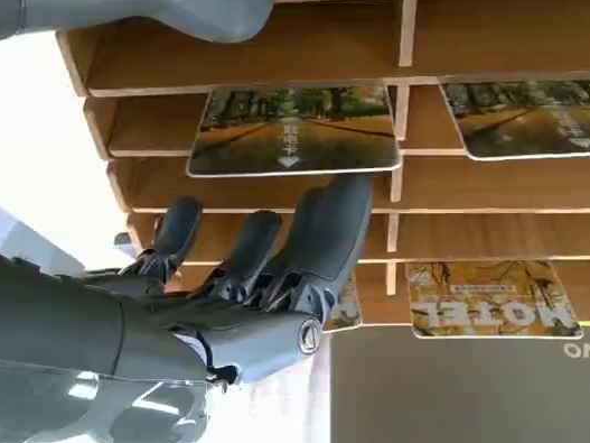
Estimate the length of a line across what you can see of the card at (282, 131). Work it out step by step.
Physical size: about 5.4 cm
Endpoints: (198, 133), (392, 129)
Size in pixels = sqrt((392 - 198)^2 + (133 - 129)^2) = 194 px
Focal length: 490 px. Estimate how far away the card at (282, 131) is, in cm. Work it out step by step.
Distance from the camera = focal length * physical size / size in pixels = 490 * 5.4 / 194 = 13.6 cm
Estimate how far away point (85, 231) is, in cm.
49.8
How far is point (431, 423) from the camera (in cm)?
28.5
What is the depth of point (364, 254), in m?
0.193
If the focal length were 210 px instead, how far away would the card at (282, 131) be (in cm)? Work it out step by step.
Distance from the camera = focal length * physical size / size in pixels = 210 * 5.4 / 194 = 5.8 cm
